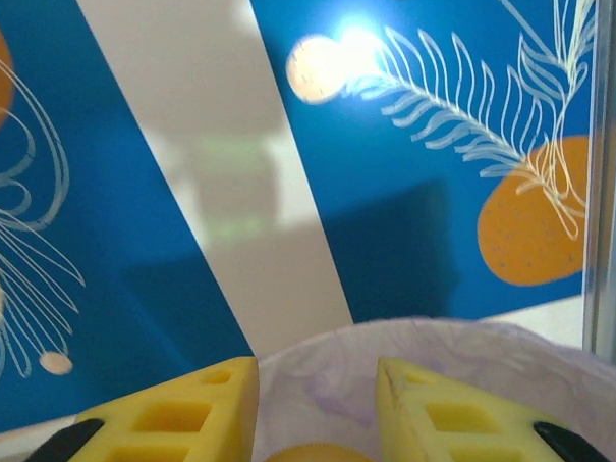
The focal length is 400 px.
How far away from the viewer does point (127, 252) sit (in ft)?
1.31

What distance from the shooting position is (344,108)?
337 millimetres

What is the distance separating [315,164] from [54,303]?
1.039 ft

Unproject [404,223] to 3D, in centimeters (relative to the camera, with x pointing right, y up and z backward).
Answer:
(9.4, 0.7, -38.8)

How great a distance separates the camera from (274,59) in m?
0.32

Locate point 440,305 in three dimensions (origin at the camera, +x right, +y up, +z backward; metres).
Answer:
(0.146, -0.082, -0.437)

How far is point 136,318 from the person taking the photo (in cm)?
43.8

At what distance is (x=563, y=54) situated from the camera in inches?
12.59

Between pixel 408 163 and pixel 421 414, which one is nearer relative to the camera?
pixel 421 414

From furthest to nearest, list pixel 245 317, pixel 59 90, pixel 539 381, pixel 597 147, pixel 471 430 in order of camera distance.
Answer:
1. pixel 245 317
2. pixel 597 147
3. pixel 59 90
4. pixel 539 381
5. pixel 471 430

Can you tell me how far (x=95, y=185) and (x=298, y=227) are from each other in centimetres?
19.1

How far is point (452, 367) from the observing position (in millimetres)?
240

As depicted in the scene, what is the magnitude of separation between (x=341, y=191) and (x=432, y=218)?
0.09 m

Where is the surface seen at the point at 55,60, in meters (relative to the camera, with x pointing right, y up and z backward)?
(-0.199, 0.134, -0.315)

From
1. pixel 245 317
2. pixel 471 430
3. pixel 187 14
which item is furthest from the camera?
pixel 245 317

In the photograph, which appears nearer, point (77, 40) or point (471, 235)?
point (77, 40)

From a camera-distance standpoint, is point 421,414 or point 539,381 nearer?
point 421,414

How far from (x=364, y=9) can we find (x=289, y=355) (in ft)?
0.84

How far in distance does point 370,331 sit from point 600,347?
35.9cm

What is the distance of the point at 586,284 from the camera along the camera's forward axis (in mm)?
422

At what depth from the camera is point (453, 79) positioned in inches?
12.89

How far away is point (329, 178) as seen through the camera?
366 mm

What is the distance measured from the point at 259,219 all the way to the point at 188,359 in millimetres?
204
